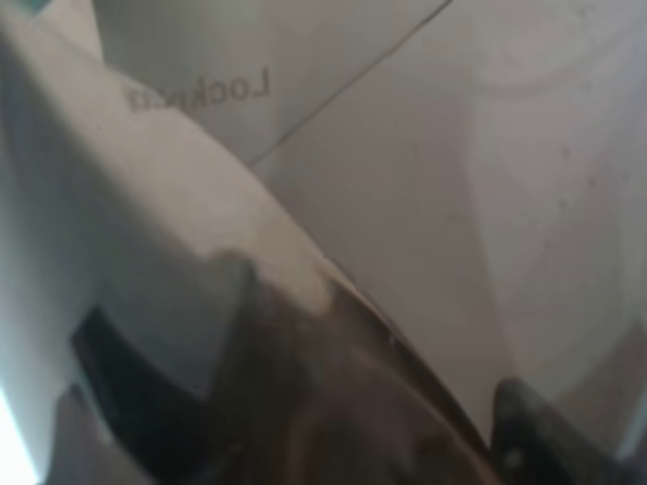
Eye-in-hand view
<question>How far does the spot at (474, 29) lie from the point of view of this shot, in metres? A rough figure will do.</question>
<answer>0.42 metres</answer>
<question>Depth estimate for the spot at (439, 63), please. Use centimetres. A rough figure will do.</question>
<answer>42 centimetres</answer>
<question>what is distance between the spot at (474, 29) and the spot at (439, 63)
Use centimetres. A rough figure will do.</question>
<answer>3 centimetres</answer>
